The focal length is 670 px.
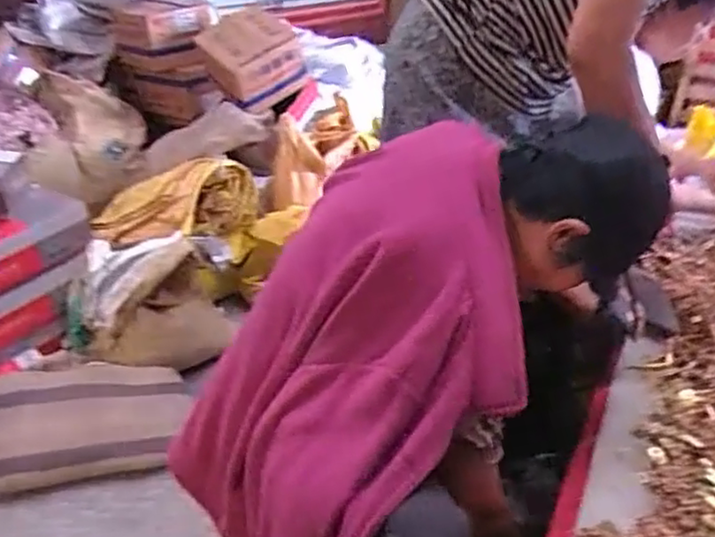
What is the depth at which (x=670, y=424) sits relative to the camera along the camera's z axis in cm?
90.6

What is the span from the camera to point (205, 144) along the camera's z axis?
2.095 metres

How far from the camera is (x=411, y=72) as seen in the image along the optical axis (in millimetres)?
1150

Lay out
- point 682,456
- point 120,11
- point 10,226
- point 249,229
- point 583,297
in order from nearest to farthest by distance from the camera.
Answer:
point 682,456
point 583,297
point 10,226
point 249,229
point 120,11

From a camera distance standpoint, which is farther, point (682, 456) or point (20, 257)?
point (20, 257)

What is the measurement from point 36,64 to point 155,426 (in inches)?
61.97

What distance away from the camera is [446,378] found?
74.7cm

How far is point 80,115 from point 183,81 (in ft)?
1.207

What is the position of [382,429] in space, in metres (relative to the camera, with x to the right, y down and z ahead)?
(0.028, 0.179, 0.745)

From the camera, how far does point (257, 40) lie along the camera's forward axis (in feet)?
6.835

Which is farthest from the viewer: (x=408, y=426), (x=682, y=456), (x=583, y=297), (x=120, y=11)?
(x=120, y=11)

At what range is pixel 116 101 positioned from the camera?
2327mm

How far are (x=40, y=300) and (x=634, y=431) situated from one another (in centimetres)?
136.2

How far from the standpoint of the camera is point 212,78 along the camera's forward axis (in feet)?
7.535

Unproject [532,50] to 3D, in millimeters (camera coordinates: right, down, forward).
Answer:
(283, -354, 1087)

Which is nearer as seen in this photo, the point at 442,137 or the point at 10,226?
the point at 442,137

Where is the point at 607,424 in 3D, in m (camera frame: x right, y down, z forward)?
(0.343, 0.213, 0.919)

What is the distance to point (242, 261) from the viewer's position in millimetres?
1972

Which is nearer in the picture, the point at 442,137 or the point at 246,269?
the point at 442,137

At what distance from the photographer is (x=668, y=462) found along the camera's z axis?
83.8 centimetres

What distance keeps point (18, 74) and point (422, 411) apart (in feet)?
7.566

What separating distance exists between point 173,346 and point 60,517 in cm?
49.5

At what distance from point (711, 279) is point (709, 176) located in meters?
0.598
